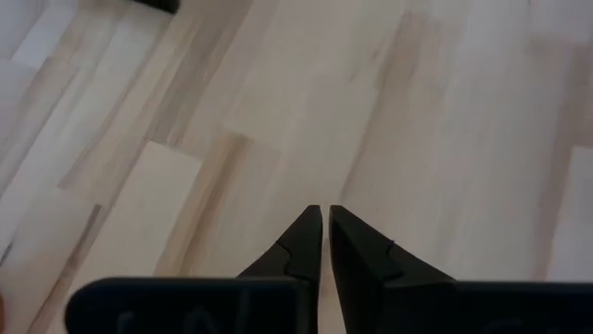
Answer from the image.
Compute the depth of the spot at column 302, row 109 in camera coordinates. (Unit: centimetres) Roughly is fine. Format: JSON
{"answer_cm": 21}
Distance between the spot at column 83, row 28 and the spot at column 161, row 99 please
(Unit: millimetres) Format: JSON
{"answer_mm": 84}
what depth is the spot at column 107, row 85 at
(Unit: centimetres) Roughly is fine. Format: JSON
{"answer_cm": 21}
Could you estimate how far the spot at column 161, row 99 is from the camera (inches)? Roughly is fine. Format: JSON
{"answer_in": 8}
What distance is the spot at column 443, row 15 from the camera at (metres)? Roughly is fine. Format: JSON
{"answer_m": 0.23}
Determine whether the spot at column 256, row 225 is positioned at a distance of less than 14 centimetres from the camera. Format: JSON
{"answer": false}
